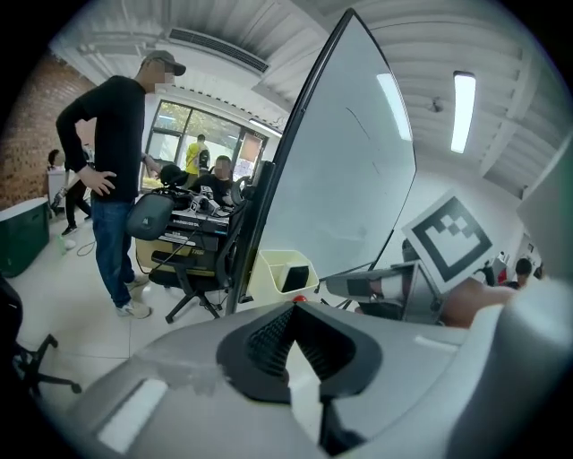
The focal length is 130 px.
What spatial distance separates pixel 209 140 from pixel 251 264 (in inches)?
154.36

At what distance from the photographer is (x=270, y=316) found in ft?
0.250

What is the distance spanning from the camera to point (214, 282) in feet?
2.511

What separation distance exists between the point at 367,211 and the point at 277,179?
421mm

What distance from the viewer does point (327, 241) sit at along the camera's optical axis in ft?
1.356

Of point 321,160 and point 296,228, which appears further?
point 296,228

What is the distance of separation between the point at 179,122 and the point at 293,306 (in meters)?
4.433

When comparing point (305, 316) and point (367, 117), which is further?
point (367, 117)

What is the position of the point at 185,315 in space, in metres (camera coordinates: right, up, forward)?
(-0.750, -0.633, 0.760)

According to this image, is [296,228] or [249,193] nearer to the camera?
[249,193]

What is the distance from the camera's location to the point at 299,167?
0.245m

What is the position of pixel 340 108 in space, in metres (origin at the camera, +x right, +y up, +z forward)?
(0.117, 0.266, 0.225)

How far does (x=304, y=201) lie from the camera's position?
0.290 metres

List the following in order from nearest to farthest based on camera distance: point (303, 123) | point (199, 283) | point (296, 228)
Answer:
1. point (303, 123)
2. point (296, 228)
3. point (199, 283)

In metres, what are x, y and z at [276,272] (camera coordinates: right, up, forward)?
(-0.022, -0.084, 0.255)

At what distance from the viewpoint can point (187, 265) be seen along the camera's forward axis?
1.928ft

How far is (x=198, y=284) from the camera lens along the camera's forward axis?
0.701 meters

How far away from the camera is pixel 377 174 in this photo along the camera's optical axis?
0.418m

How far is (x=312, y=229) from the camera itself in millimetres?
348

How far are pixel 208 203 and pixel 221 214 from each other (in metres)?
0.107

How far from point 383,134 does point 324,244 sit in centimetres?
43.0

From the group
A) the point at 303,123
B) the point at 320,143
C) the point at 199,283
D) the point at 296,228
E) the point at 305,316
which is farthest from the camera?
the point at 199,283

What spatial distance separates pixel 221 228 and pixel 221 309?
68.1cm
